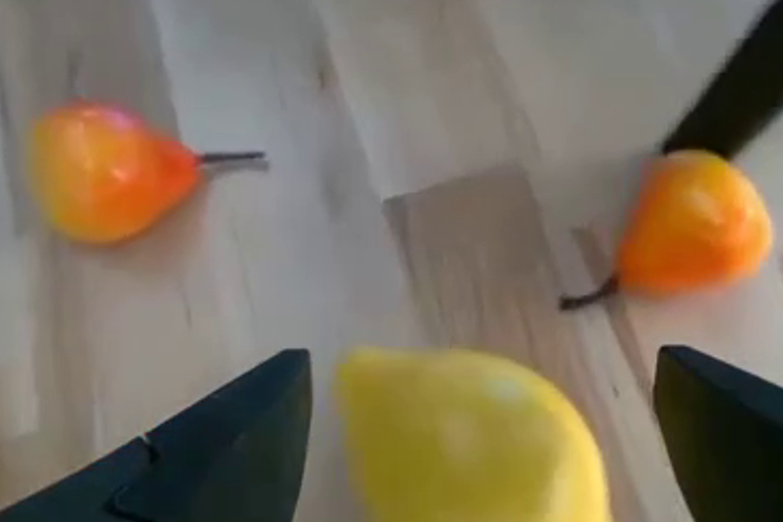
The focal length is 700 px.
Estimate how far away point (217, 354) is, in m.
0.162
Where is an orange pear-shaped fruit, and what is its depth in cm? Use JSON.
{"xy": [114, 174], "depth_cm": 15.2}
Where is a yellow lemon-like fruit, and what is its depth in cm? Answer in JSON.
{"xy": [476, 458], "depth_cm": 11.7}
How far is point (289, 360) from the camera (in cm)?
10.0
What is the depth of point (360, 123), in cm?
18.5
